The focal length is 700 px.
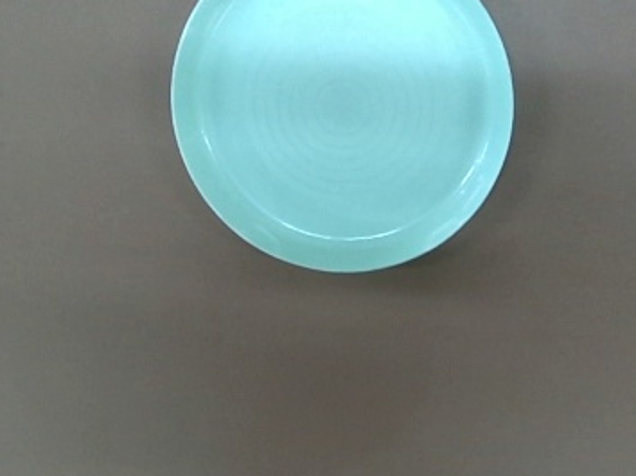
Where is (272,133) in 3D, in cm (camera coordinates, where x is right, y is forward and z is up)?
(-2.6, 40.3, 6.0)

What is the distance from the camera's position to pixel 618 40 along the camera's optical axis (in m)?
0.362

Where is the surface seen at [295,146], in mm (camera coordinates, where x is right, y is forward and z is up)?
(-13, 404, 53)

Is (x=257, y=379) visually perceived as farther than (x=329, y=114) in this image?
Yes

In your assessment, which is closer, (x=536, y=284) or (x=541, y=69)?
(x=541, y=69)

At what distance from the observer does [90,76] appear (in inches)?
16.06

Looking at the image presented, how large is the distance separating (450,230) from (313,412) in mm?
160

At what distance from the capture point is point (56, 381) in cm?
48.6

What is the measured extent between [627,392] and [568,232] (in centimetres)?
11.7

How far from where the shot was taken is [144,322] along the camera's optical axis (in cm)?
46.1

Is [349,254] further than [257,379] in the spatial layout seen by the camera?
No

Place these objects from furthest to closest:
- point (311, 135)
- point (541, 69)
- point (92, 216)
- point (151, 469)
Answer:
1. point (151, 469)
2. point (92, 216)
3. point (311, 135)
4. point (541, 69)

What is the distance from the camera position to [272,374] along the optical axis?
462mm

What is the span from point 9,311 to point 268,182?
202mm

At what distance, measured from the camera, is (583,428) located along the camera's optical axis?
1.462 feet

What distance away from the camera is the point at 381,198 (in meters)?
0.407

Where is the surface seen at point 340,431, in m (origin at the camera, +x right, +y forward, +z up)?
(0.016, 0.471, -0.131)

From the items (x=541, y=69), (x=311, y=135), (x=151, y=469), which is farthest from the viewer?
(x=151, y=469)

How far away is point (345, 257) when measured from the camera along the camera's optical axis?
417mm

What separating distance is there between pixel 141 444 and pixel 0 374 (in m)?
0.108

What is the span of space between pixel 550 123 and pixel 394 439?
0.231 meters

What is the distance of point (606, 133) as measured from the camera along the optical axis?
1.247 feet

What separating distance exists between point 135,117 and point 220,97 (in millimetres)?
54
